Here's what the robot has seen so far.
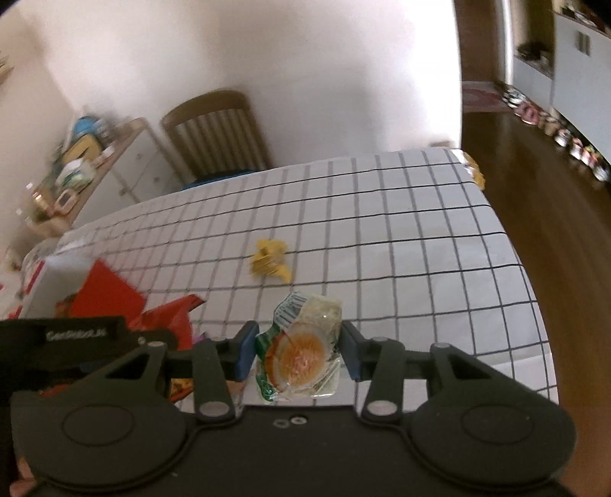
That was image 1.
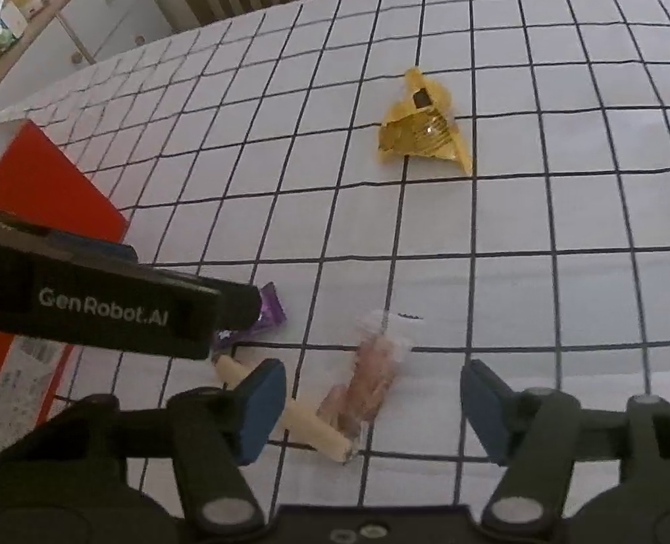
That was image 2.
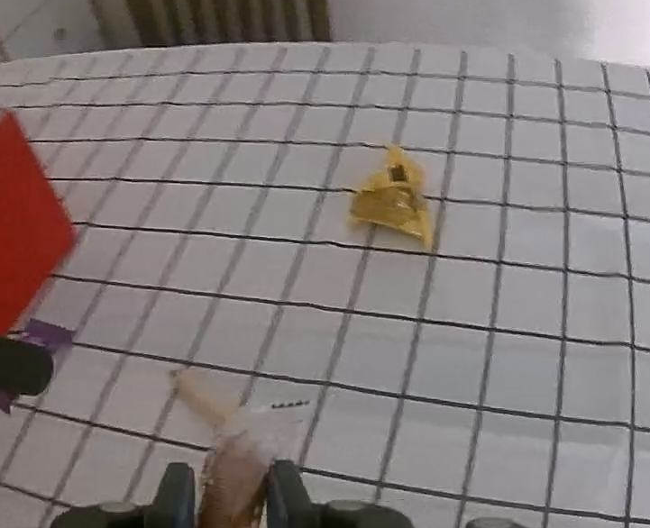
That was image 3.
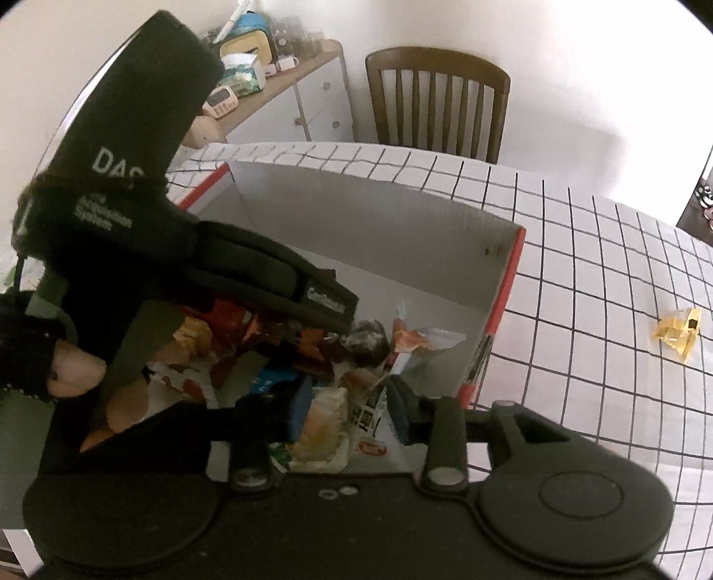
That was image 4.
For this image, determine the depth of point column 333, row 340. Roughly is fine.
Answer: About 253 millimetres.
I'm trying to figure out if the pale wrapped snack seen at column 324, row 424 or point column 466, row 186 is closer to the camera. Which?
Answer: The pale wrapped snack seen at column 324, row 424.
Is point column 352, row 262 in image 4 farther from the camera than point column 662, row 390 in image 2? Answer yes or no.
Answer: Yes.
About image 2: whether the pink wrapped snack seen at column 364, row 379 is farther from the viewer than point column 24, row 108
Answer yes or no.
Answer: No.
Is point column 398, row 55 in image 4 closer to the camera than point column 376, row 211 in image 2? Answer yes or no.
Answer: No.
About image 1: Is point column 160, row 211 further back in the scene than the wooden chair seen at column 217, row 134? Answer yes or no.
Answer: No.
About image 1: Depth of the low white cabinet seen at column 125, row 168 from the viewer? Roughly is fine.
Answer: About 876 millimetres.
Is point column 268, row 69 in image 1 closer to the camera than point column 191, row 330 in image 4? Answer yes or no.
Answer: No.
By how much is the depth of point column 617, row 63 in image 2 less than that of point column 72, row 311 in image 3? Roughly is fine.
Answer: 128 millimetres.
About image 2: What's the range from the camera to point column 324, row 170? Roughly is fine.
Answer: About 275 millimetres.
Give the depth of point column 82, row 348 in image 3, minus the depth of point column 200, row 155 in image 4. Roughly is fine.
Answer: -166 millimetres.
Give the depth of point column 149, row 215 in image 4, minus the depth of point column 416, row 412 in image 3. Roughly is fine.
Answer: -228 millimetres.
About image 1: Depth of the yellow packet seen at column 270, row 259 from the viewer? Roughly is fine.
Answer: About 304 millimetres.
